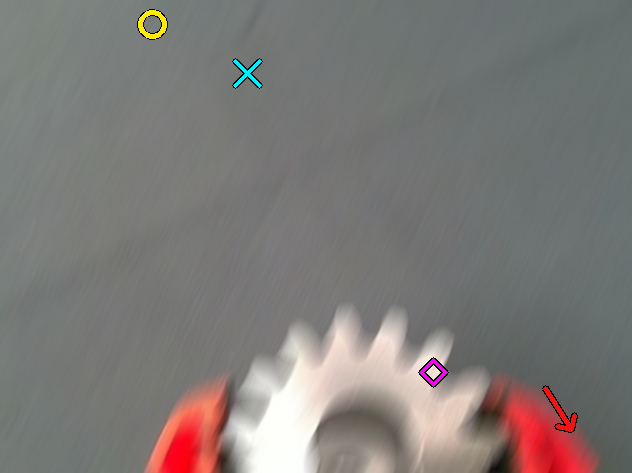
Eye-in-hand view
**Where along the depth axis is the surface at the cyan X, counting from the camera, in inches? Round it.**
Roughly 8 inches from the viewpoint.

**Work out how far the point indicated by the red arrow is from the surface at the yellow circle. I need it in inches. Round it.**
About 7 inches apart.

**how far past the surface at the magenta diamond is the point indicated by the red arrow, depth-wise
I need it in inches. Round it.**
Estimated 2 inches.

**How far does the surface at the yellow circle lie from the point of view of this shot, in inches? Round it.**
About 8 inches.

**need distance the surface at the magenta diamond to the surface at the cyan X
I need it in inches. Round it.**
About 5 inches.

